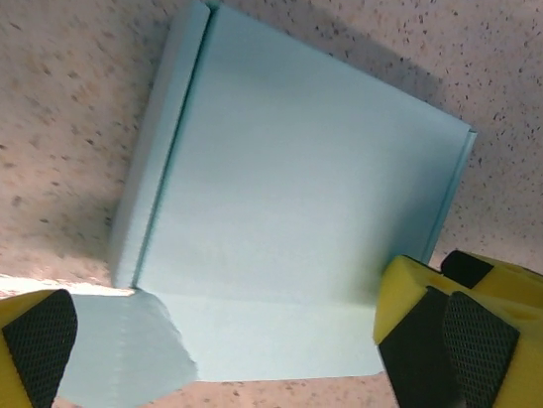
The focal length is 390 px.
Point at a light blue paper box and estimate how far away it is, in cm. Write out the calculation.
Pixel: (287, 172)
Edges: (199, 377), (336, 61)
Size in the image = sqrt((336 - 199)^2 + (377 - 61)^2) = 344 px
True size: about 14.4 cm
Distance from the camera = focal length * true size / size in the image = 390 * 14.4 / 344 = 16.3 cm
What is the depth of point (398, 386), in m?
0.150
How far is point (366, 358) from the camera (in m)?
0.197
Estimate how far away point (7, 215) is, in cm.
14.9
